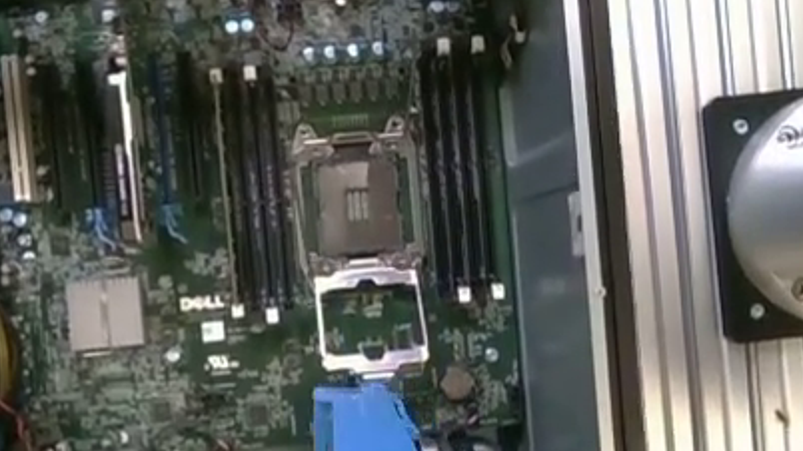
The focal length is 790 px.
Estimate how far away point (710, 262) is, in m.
0.524
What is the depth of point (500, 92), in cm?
48.4
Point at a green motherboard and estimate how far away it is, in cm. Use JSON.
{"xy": [256, 202], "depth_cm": 48.3}
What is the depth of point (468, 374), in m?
0.494
